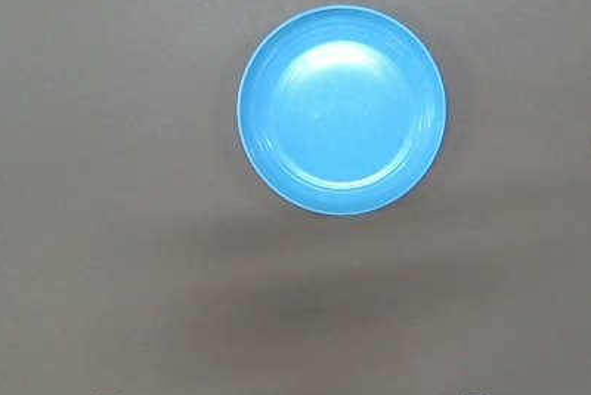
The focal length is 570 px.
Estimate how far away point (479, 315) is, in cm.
60.9
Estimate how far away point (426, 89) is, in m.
0.55
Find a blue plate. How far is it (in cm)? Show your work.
Pixel: (342, 96)
Endpoints: (238, 110), (445, 110)
Span in pixels = 445 - 238 = 207 px
Real span ≈ 19.6 cm
Distance = focal length * real span / span in pixels = 570 * 19.6 / 207 = 54.0 cm
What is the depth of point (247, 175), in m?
0.58
